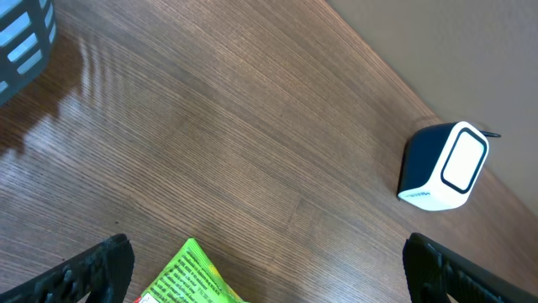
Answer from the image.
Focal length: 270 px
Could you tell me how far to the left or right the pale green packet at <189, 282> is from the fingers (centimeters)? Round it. left: 7 centimeters
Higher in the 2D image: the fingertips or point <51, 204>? point <51, 204>
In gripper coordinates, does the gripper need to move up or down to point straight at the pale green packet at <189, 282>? down
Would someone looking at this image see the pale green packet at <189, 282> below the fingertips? yes
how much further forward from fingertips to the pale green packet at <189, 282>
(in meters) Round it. approx. 0.09 meters
